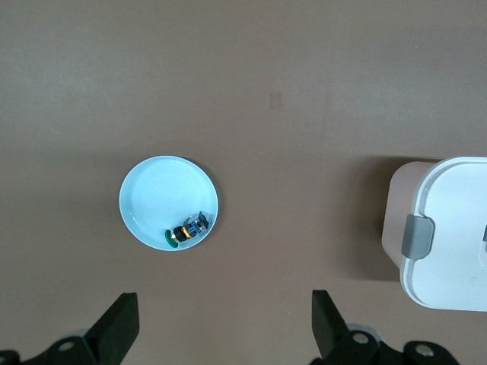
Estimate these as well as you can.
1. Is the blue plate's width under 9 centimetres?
no
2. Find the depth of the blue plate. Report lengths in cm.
About 56.0 centimetres from the camera.
